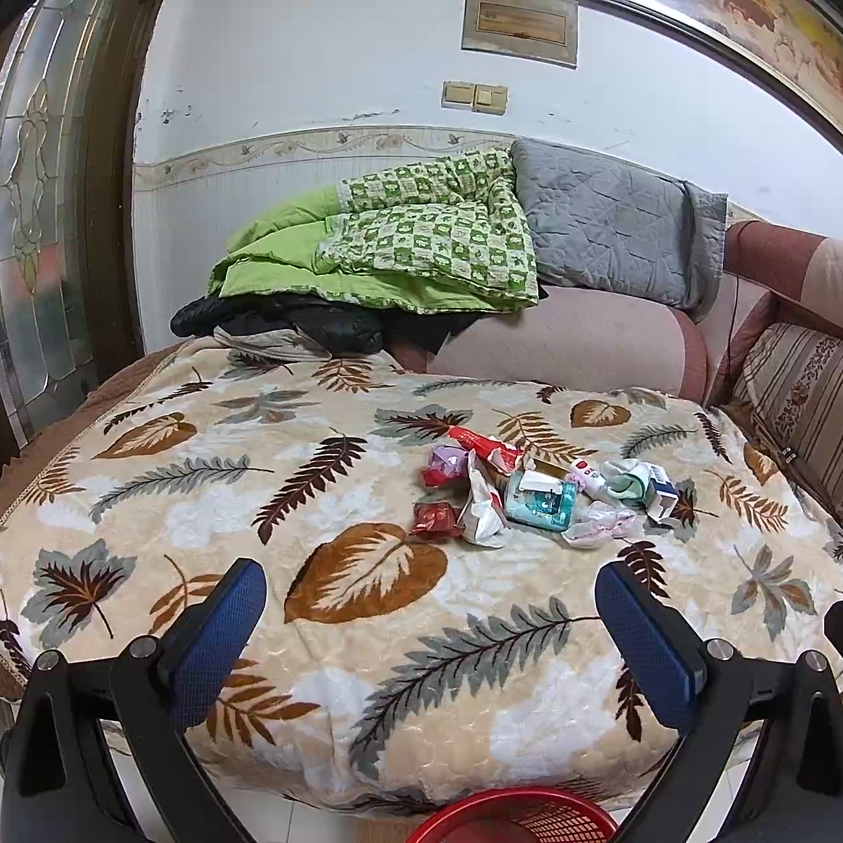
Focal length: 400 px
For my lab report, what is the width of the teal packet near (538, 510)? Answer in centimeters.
About 8.3 cm.

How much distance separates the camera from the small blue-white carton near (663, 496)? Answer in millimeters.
About 446 mm.

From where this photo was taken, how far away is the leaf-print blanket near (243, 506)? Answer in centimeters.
About 39.6 cm.

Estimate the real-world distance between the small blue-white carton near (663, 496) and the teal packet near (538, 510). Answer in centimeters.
About 17.8 cm.

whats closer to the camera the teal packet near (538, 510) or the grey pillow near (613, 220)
The teal packet.

